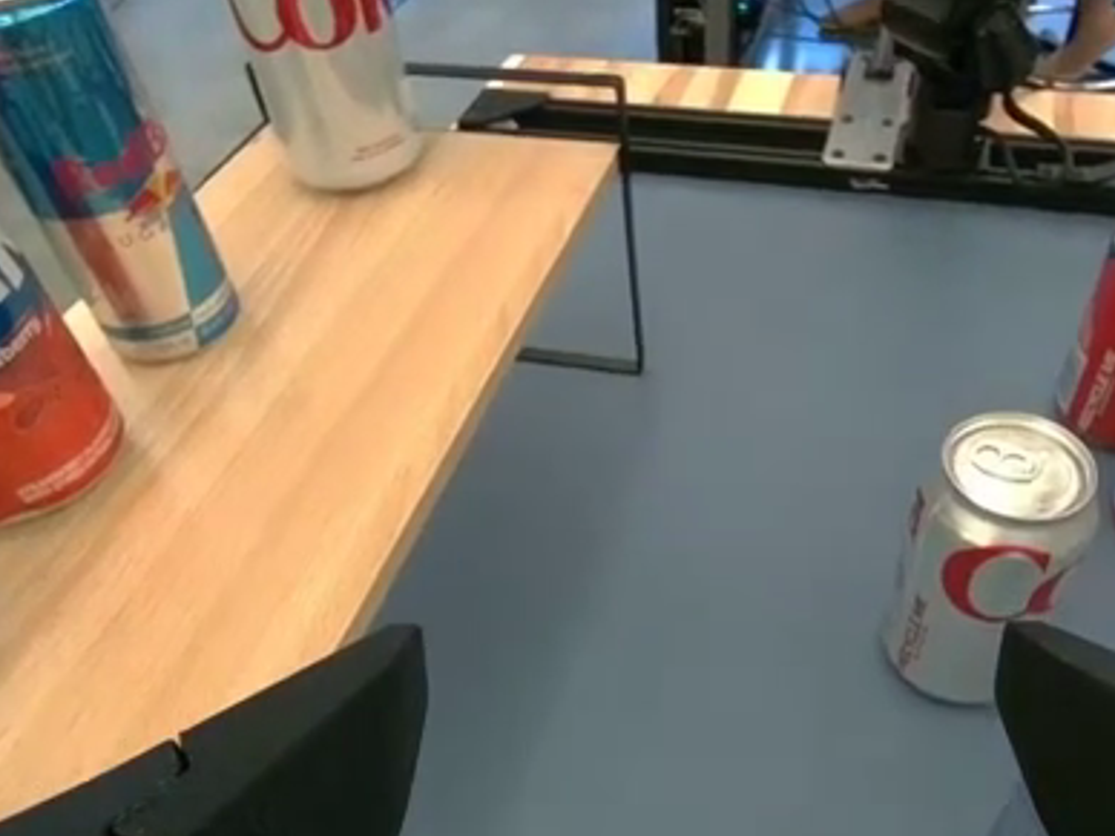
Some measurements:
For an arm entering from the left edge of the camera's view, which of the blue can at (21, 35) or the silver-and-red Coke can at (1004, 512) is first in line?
the blue can
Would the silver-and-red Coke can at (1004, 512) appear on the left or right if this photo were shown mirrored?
left
